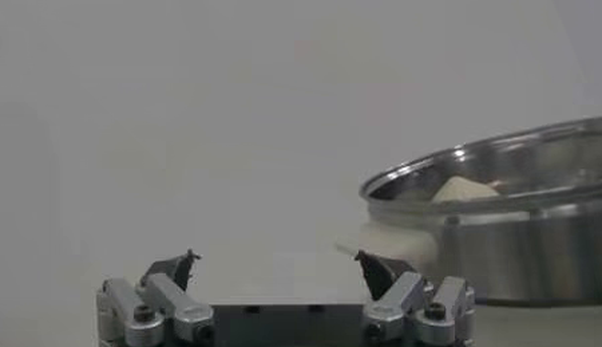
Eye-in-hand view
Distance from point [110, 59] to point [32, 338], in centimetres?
They're about 45.4 centimetres apart.
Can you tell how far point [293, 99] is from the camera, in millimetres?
Depth: 687 millimetres.
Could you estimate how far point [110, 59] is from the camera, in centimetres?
Around 62.4 centimetres.
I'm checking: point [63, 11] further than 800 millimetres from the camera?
no
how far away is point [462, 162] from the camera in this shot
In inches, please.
Around 19.7 inches.
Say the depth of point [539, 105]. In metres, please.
It's about 0.774 metres away.
